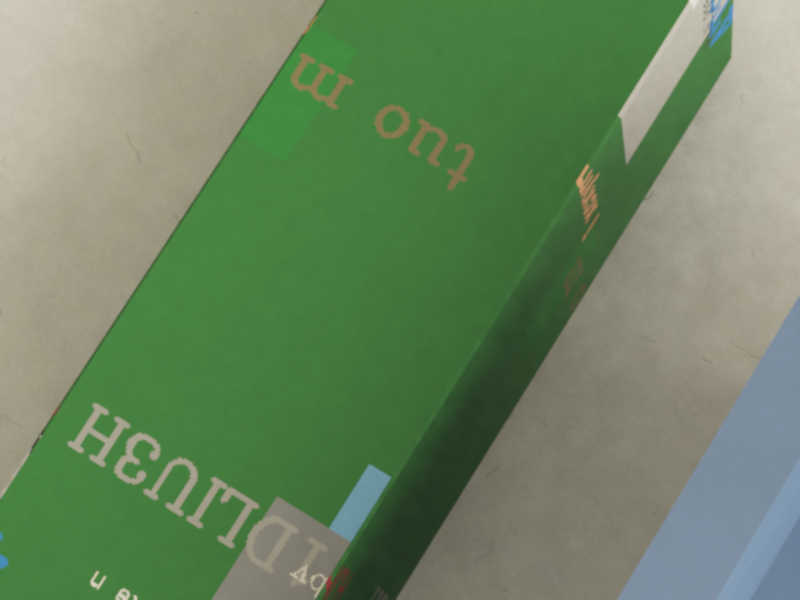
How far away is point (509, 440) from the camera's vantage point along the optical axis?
47.8cm

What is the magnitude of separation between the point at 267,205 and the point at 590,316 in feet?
0.304

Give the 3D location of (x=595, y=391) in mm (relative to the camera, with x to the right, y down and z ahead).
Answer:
(44, 21, 478)

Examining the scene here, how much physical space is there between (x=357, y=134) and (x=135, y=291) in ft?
0.179

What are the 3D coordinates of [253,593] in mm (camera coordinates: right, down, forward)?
(-28, 56, 407)

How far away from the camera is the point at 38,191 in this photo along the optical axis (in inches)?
20.05

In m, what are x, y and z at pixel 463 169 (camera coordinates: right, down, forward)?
(0.013, -0.026, 0.422)

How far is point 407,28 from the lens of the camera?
1.417 ft

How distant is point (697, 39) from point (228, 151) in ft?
0.334

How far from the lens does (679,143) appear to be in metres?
0.490

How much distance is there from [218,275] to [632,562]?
11.6 centimetres

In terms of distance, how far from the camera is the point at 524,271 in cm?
41.6

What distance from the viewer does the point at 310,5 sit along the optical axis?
0.512 meters

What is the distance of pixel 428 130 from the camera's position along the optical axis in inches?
16.76

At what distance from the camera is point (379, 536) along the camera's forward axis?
1.387ft

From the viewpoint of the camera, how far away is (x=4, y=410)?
49.6cm

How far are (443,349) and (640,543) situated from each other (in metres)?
0.083
